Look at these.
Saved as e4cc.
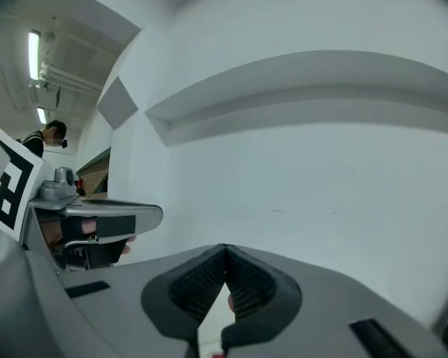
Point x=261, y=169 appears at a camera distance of 43.1 cm.
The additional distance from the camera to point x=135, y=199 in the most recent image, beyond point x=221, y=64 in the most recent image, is 18.9 cm.
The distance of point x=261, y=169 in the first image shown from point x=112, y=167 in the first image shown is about 82.0 cm.
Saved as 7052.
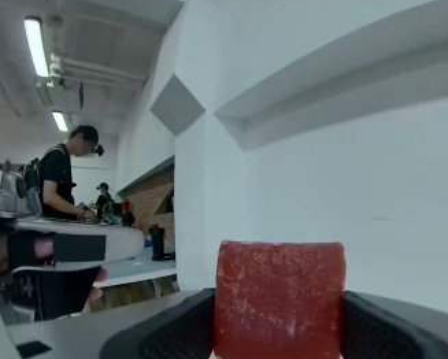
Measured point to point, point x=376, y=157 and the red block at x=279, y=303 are 51.2 cm apart.
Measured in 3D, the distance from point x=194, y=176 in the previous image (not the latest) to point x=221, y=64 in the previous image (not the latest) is 43.9 cm.
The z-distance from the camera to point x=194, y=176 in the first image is 57.3 cm.
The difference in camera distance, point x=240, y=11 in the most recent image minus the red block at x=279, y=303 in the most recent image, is 68.6 cm.
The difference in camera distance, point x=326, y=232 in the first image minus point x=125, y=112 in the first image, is -26.1 cm.
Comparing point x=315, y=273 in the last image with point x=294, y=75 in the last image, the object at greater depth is point x=294, y=75 in the last image.
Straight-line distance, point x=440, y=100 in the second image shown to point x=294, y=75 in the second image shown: 40.6 cm.
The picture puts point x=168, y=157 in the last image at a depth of 150.8 cm.
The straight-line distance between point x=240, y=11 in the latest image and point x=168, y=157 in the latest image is 102.3 cm.
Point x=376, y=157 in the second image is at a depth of 42.8 cm.
